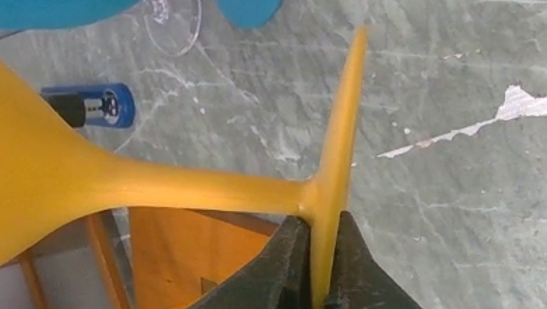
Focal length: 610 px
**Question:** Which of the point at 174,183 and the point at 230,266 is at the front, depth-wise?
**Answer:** point at 174,183

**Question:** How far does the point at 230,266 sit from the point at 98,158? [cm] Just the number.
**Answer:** 29.0

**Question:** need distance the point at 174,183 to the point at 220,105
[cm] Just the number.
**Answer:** 29.9

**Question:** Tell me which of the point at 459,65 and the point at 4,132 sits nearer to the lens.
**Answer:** point at 4,132

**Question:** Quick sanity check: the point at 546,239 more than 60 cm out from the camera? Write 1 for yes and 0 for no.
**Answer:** 0

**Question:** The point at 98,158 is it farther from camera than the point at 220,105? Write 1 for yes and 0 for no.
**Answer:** 0

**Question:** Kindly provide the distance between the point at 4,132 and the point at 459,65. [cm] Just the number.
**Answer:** 21.7

